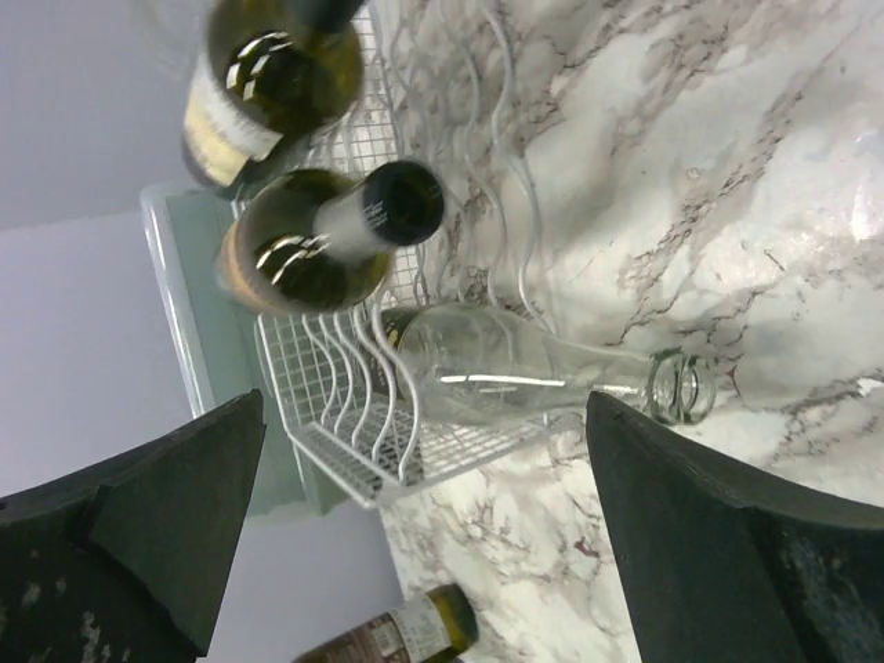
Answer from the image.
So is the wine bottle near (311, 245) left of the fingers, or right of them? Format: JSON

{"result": "left"}

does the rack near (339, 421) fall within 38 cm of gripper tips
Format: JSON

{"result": true}

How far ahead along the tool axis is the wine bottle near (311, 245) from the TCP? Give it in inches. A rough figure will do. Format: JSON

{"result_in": 4}

